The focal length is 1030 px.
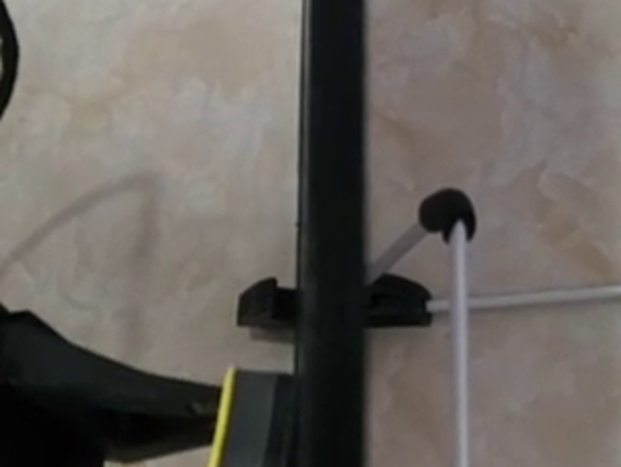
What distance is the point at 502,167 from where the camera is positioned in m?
0.40

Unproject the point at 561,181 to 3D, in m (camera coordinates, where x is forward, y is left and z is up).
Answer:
(0.389, -0.096, 0.019)

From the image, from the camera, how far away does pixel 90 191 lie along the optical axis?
469 millimetres

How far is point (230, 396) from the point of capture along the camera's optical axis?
267 millimetres

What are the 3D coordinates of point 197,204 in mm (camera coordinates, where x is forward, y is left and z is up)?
(446, 49, 13)

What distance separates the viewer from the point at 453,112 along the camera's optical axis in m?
0.41

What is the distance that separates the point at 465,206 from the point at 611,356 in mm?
81

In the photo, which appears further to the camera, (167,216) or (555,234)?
(167,216)

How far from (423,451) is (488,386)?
34 mm

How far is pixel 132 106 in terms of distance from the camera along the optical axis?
473 mm

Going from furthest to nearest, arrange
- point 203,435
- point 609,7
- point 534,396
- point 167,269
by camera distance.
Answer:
point 167,269
point 609,7
point 534,396
point 203,435

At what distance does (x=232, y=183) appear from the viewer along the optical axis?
0.44 m

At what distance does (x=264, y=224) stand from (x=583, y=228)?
131 millimetres

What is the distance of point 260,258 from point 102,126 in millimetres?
109

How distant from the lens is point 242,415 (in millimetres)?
264

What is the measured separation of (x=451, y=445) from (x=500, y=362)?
3.5 centimetres

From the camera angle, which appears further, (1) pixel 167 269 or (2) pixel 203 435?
(1) pixel 167 269

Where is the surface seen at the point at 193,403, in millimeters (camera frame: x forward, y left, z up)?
(285, 32, -47)

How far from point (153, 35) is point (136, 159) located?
63mm

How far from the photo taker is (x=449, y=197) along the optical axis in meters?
0.40

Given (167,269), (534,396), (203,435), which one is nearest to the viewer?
(203,435)

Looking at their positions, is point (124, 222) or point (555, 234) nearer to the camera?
point (555, 234)

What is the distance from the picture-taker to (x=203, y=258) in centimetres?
43.7
